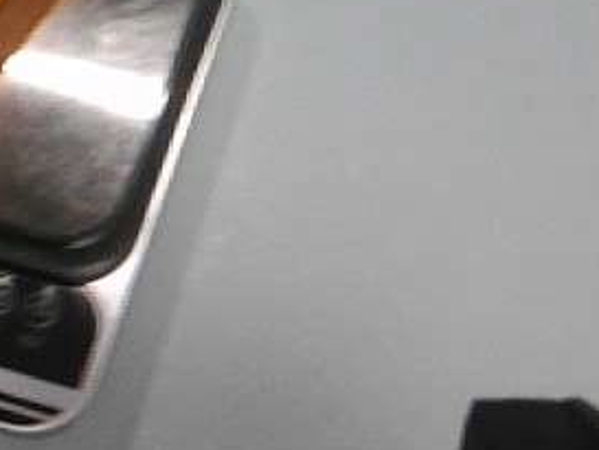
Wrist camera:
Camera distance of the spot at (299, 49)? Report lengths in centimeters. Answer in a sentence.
It's roughly 39.4 cm from the lens.

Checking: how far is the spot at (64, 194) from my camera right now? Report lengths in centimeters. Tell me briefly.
Roughly 32.3 cm from the viewpoint.

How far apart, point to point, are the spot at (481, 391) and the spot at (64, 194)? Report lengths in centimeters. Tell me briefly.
approx 13.9 cm

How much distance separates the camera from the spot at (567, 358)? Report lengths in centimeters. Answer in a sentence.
I'd estimate 34.1 cm.

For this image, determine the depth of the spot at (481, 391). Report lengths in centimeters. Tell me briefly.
About 33.6 cm from the camera.

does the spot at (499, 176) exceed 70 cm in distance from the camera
no

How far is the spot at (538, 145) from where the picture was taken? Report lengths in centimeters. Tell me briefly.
37.7 cm or so.

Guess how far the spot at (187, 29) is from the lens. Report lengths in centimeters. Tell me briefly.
35.3 cm from the camera.

